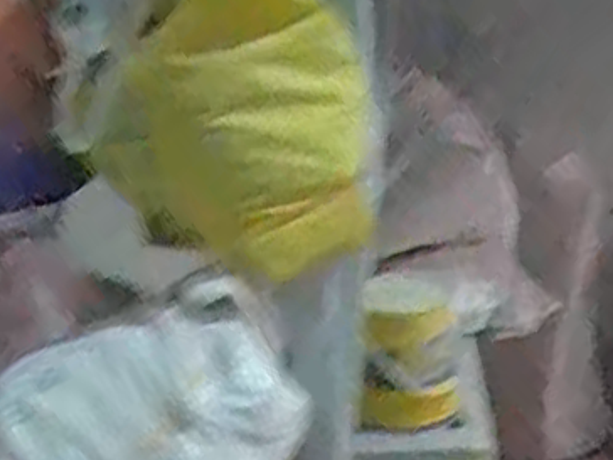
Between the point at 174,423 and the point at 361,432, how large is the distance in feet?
0.90

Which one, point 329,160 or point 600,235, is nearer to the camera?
point 329,160

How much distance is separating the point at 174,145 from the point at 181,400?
0.20 metres

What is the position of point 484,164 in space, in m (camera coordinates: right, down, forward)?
(0.243, -0.090, 1.385)

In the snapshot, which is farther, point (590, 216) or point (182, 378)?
point (590, 216)

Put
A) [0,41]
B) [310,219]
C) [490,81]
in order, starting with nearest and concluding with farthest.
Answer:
[0,41]
[310,219]
[490,81]

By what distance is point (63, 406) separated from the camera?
810 mm

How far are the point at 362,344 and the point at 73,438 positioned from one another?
0.31 m

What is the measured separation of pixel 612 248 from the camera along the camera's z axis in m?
1.84

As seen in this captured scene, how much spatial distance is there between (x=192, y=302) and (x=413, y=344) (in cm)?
30.0

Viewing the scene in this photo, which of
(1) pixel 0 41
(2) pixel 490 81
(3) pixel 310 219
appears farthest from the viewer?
(2) pixel 490 81

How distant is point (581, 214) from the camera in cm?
180.5

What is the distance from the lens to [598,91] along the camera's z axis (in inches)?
70.13

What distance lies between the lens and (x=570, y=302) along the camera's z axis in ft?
5.92

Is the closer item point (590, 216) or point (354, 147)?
point (354, 147)

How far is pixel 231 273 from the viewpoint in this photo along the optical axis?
84.7 centimetres

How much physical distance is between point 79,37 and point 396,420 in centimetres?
50.8

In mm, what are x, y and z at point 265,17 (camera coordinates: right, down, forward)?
(-33, -168, 803)

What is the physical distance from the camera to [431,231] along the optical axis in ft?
4.21

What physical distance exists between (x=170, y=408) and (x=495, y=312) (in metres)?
0.60

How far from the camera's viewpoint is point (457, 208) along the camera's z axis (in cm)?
131.7

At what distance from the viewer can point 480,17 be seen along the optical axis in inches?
66.04

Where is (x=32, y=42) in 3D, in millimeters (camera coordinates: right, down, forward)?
(-211, -144, 781)
